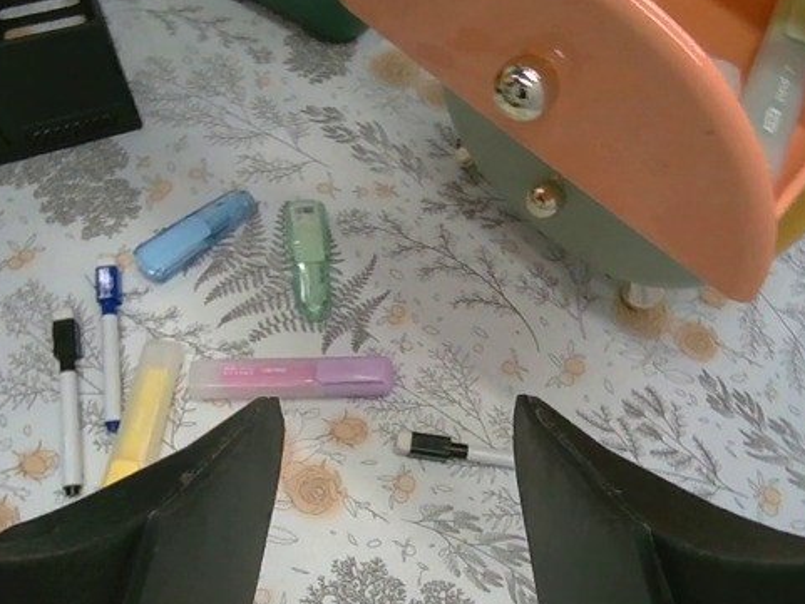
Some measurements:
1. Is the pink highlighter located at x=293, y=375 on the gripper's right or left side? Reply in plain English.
I'd say left.
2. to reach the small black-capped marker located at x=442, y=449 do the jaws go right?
Yes
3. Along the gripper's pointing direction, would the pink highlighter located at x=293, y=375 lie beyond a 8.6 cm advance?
Yes
